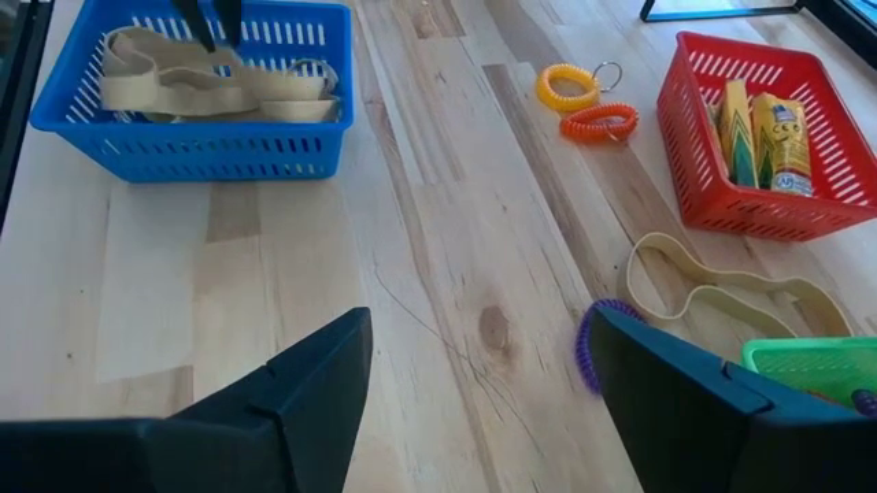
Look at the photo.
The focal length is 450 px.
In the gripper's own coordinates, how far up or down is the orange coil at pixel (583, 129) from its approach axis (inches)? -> up by 0.9 in
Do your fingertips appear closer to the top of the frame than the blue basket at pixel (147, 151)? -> no
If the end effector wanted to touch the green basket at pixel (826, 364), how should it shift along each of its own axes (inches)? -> right by 7.1 in, down by 3.1 in, forward by 3.6 in
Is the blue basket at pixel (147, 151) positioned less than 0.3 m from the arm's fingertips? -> yes
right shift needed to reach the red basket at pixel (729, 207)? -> yes
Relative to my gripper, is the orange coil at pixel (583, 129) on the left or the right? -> right
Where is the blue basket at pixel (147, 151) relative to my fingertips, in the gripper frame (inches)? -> left by 6.8 in, up by 0.8 in, forward by 5.6 in
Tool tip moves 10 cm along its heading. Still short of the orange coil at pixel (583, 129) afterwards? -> yes
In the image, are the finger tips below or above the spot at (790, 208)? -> below
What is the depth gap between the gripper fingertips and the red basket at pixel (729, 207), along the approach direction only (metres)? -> ~0.170 m
